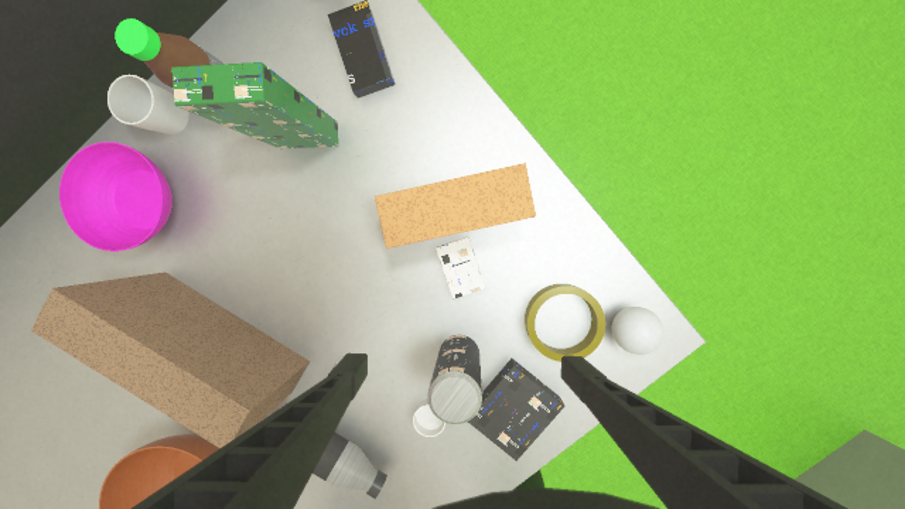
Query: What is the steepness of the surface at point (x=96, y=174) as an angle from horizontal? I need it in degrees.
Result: 55
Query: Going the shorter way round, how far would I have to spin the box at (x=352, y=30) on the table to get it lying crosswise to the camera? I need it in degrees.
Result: 72
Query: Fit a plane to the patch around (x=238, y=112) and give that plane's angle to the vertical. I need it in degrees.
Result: 0
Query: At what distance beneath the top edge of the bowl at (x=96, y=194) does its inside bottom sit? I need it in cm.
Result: 4.4
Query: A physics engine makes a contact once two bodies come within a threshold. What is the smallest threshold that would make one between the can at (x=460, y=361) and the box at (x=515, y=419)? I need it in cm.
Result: 2.9
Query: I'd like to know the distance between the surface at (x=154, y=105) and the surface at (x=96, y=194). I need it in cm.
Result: 16.2
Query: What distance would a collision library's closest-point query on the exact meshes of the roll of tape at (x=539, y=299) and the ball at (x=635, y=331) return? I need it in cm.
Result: 0.8
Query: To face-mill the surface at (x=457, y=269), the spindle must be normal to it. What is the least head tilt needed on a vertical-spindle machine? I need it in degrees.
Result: 0
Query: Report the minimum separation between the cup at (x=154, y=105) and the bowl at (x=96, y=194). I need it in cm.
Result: 2.5
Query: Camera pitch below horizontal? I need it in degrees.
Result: 85
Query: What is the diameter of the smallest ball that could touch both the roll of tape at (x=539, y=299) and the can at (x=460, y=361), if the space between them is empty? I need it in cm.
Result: 6.6
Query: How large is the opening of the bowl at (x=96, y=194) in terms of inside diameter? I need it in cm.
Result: 12.9
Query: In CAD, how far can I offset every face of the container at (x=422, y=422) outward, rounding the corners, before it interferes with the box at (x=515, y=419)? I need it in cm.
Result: 2.7
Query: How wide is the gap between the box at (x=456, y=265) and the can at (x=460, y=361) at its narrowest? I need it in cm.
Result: 4.8
